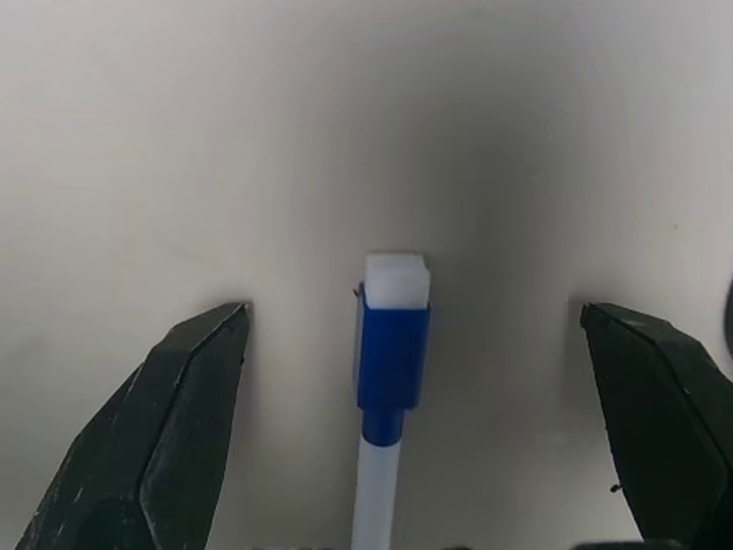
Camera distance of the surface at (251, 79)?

Roughly 4.2 inches.

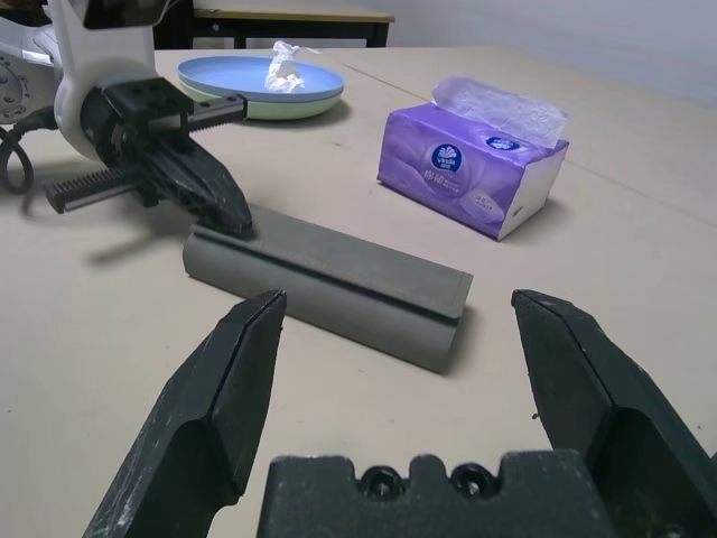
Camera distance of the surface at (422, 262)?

Roughly 9.8 inches.

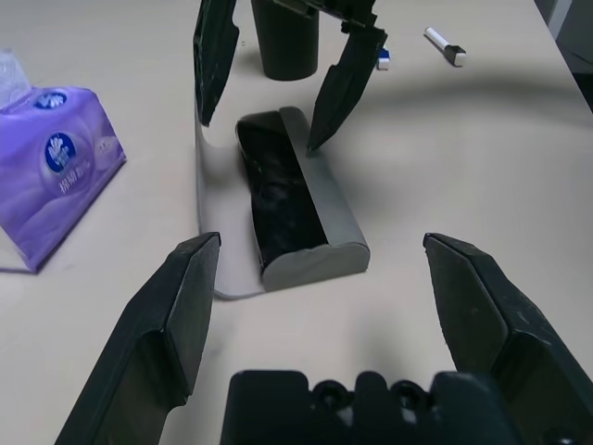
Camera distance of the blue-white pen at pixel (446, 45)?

Roughly 15.9 inches.

